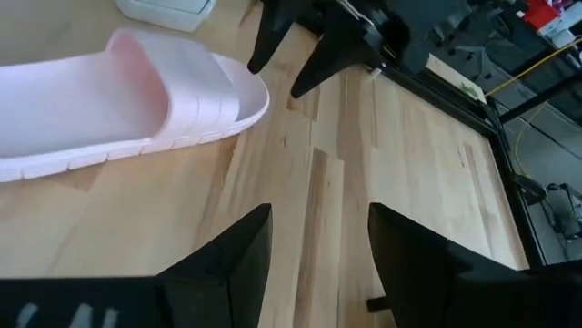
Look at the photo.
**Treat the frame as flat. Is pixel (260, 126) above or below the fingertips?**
above

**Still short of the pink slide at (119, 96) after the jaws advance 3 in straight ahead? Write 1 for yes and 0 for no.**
1

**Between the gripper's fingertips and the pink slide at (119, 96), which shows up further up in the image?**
the pink slide at (119, 96)

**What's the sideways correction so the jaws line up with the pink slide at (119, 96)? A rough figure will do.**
left: 15 cm

